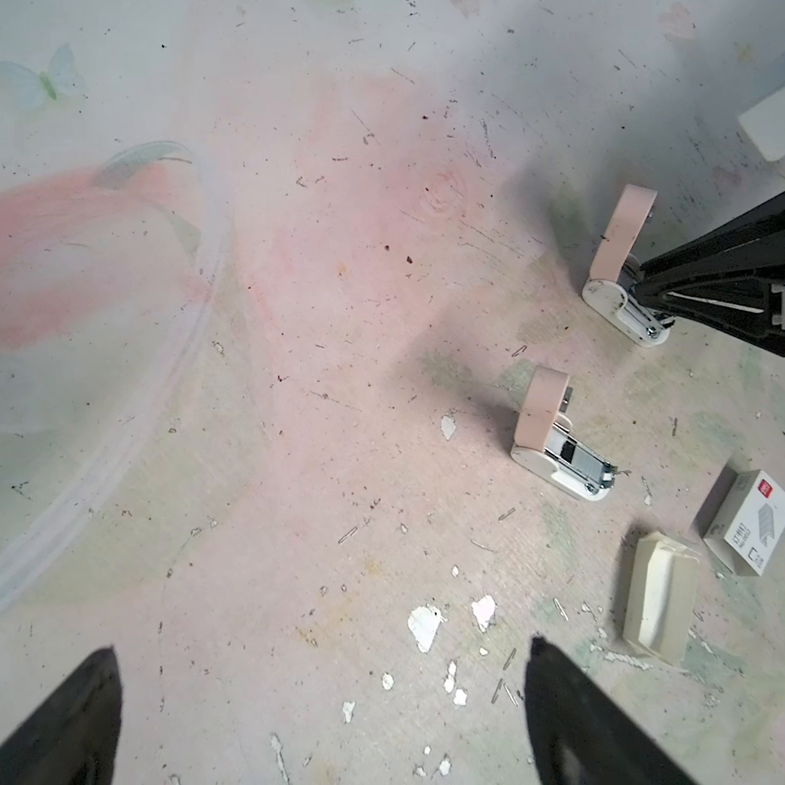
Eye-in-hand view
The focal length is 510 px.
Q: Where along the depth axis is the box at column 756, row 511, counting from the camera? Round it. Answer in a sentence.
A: The distance between the camera and the box at column 756, row 511 comes out to 31 centimeters.
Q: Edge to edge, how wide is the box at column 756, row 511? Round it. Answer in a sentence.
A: The real width of the box at column 756, row 511 is roughly 4 centimeters.
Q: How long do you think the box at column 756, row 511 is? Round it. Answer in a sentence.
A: The real-world length of the box at column 756, row 511 comes to approximately 6 centimeters.
